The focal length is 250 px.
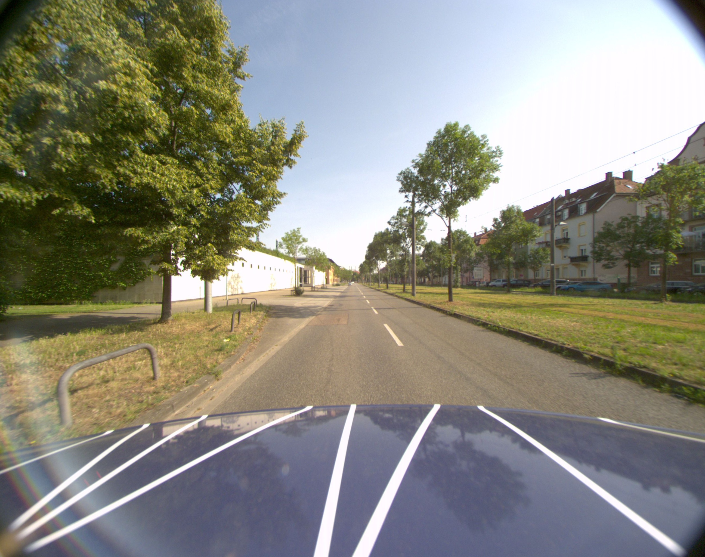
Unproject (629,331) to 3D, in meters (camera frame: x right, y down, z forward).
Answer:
(7.29, 1.33, 6.55)

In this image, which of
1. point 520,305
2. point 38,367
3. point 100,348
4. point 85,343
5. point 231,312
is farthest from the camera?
point 520,305

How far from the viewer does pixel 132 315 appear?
39.1 feet

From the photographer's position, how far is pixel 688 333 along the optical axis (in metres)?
6.33

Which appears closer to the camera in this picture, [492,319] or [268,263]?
[492,319]

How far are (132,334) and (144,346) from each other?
196cm

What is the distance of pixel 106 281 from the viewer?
16.4m

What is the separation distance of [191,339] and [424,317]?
8.30 metres

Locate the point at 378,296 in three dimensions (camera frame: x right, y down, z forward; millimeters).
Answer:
(2457, 1463, 24536)

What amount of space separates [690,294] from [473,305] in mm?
18984

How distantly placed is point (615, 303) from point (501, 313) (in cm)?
913

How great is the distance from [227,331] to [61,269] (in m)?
18.0

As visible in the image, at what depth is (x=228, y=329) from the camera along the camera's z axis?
8.04 m

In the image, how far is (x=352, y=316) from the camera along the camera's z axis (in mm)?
11954

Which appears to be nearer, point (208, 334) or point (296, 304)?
point (208, 334)

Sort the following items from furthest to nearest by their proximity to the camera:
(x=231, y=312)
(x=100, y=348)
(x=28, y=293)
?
(x=28, y=293), (x=231, y=312), (x=100, y=348)

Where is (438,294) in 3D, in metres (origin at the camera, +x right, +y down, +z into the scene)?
(7.82, 1.22, 22.76)

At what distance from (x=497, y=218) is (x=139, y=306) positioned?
32.2 m

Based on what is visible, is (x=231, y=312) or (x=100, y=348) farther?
(x=231, y=312)

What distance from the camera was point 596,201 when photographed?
39.4 m

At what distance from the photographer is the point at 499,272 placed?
63482 mm

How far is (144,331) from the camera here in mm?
7773

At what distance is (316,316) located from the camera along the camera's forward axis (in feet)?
39.8
